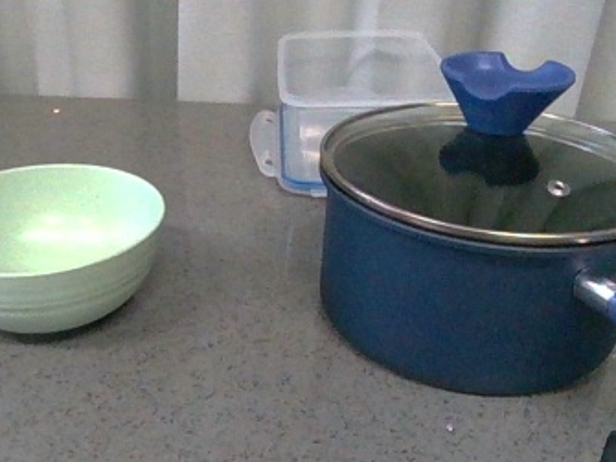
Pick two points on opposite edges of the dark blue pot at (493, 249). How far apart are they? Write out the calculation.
Real size ~ 14.8 cm
Edges: (553, 63), (570, 381)
Apparent size = sqrt((570 - 553)**2 + (381 - 63)**2) = 318 px
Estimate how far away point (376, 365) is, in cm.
36.7
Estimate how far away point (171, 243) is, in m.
0.478
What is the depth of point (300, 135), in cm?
52.0
